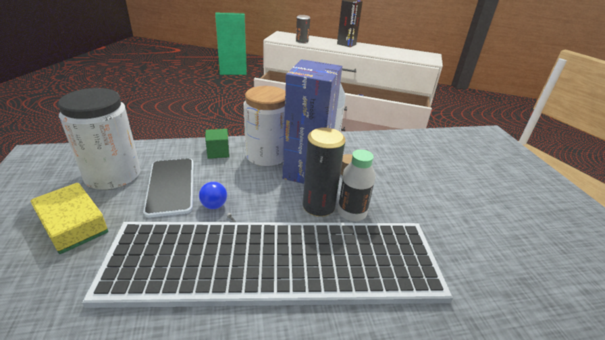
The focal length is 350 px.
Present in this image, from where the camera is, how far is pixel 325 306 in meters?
0.423

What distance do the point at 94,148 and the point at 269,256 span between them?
0.309m

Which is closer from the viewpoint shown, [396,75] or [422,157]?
[422,157]

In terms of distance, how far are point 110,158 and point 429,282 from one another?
19.39 inches

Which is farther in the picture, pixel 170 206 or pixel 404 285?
pixel 170 206

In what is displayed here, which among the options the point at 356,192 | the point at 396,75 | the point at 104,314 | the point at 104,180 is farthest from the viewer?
the point at 396,75

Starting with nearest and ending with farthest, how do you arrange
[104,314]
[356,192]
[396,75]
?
[104,314], [356,192], [396,75]

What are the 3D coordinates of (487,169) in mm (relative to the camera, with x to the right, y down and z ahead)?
(365, -1, 691)

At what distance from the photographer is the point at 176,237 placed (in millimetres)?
476

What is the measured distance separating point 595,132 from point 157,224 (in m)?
1.487

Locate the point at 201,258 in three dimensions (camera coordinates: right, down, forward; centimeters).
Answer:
(-13.1, 11.4, 45.3)

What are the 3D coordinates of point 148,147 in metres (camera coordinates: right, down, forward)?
(-0.299, -0.044, 0.683)

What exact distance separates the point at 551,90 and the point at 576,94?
0.284 ft

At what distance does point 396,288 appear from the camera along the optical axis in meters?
0.430

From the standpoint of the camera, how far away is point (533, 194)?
2.075ft

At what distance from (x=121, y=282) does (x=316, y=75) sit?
0.374 meters

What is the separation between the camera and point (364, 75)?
1702 millimetres

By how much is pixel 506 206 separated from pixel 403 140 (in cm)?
24.4

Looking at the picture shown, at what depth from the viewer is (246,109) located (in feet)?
1.967

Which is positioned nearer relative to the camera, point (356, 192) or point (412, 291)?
point (412, 291)

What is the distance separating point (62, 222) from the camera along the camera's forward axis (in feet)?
1.512

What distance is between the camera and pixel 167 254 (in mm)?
453

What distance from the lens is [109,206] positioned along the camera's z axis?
1.779 feet
